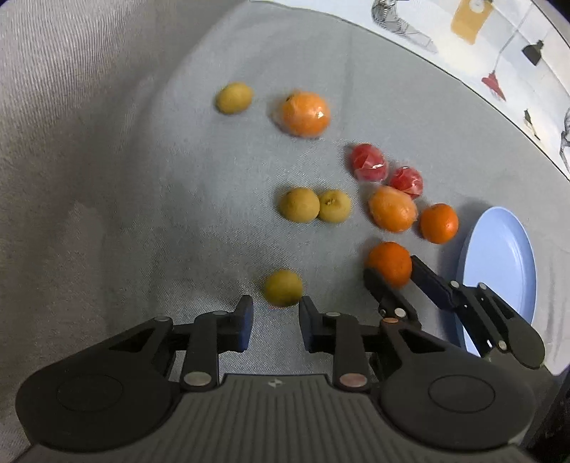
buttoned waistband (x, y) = not found
